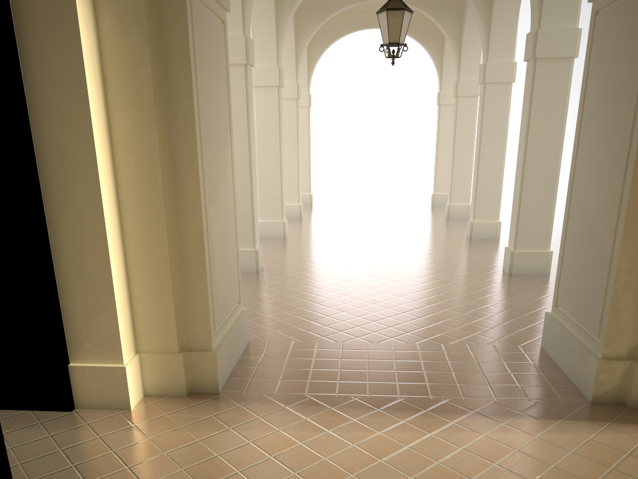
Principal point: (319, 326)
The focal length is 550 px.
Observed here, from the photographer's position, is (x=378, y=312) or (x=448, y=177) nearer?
(x=378, y=312)

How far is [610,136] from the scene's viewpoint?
486 centimetres

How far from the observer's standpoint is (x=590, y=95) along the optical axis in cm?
529

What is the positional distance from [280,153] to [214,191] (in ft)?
28.3

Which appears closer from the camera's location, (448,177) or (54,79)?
(54,79)

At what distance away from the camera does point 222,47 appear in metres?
5.40

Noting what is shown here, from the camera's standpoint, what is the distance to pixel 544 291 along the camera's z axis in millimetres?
8798

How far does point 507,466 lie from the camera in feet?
13.4

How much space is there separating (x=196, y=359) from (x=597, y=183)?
4125 mm

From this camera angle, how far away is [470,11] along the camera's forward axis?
1485 centimetres

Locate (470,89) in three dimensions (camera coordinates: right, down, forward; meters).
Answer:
(4.44, -6.93, 15.96)

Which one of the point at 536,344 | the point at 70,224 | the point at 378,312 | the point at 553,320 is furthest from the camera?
the point at 378,312

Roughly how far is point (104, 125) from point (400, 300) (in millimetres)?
5064

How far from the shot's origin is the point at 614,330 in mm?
4876

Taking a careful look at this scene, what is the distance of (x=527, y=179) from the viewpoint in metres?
9.43

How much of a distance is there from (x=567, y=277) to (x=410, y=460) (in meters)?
2.98

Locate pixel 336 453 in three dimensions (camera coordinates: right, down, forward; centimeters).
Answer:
(14, 99, 426)

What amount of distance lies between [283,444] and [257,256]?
6311 millimetres

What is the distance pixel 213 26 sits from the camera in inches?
200

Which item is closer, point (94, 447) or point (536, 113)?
point (94, 447)

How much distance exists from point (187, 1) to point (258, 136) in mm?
9119

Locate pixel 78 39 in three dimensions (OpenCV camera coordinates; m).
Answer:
(-1.79, -2.14, 4.07)

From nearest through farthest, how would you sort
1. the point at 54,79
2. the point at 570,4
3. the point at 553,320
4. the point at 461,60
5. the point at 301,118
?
the point at 54,79 < the point at 553,320 < the point at 570,4 < the point at 461,60 < the point at 301,118
